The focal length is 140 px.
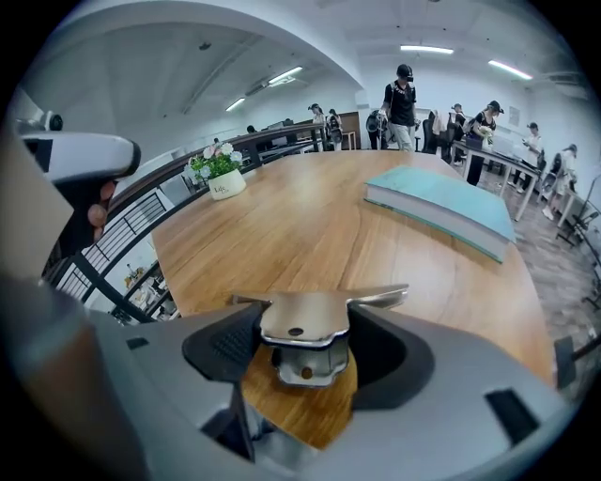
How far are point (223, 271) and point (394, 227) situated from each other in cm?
25.2

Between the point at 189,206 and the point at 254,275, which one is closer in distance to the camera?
the point at 254,275

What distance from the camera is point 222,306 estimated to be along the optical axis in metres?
0.137

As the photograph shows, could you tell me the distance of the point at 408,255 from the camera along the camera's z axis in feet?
0.473

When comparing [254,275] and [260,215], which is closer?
[254,275]

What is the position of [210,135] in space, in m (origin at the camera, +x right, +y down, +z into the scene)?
(-3.581, -3.864, 4.075)

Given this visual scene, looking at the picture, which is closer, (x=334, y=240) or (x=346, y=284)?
(x=346, y=284)

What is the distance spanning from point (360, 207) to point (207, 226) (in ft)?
1.122

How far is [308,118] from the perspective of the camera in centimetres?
430.1

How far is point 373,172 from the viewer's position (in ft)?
1.228

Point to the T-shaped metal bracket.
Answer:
(310,314)

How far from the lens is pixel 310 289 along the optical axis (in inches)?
5.47

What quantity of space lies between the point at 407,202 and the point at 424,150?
7.961ft

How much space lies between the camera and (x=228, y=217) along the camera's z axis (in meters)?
0.312

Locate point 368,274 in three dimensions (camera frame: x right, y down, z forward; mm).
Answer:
(67, 40, 139)

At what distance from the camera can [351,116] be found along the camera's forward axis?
3859 millimetres

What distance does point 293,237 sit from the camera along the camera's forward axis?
20.9cm

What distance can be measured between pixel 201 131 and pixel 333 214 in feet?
21.426

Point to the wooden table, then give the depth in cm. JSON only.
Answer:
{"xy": [310, 234], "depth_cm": 20.7}
